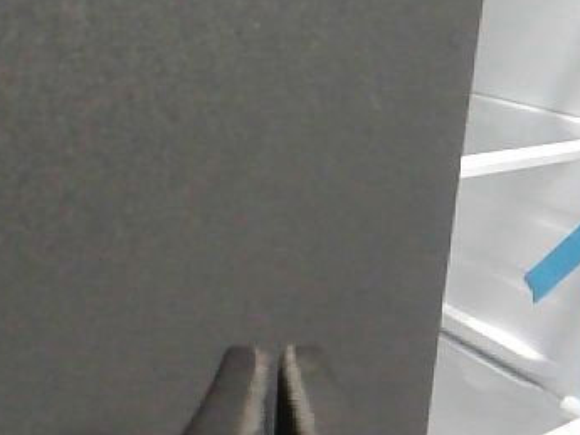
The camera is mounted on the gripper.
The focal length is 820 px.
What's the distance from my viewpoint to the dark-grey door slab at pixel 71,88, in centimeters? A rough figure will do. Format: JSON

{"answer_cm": 19}

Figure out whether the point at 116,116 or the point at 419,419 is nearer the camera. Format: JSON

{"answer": "point at 116,116"}

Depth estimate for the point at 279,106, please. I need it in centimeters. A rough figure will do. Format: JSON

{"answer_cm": 22}

